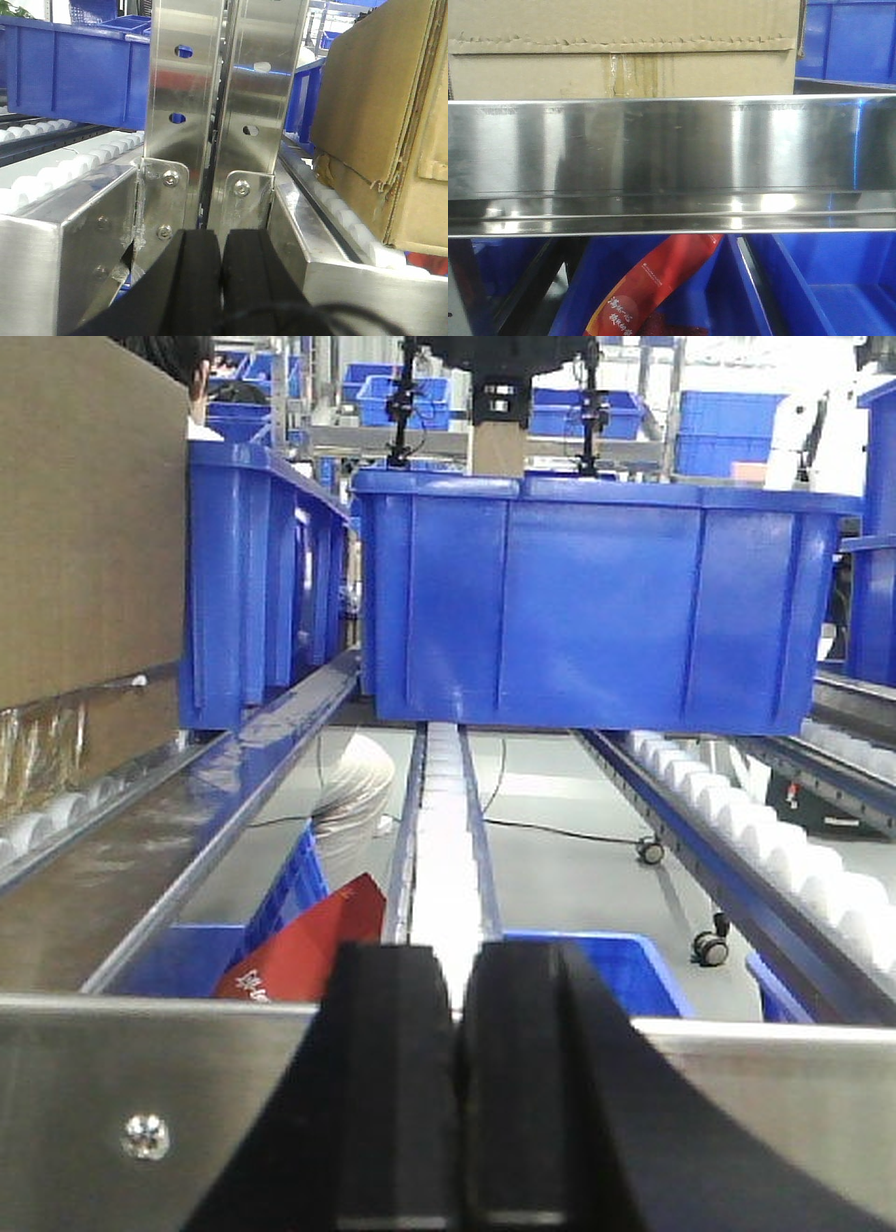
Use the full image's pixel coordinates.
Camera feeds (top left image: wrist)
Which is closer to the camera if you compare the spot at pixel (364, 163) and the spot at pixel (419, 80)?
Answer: the spot at pixel (419, 80)
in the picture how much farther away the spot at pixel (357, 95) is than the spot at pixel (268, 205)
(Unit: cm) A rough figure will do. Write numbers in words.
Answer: eight centimetres
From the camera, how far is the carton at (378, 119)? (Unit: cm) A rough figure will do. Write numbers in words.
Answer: thirty-one centimetres
